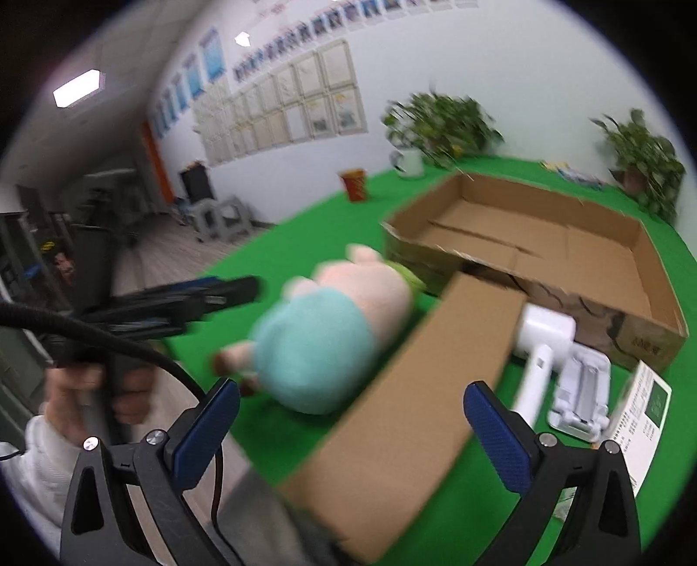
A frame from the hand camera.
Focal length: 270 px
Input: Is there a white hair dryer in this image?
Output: Yep
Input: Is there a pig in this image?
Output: Yep
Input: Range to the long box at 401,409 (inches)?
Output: 6.9
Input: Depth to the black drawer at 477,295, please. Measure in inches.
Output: No black drawer visible
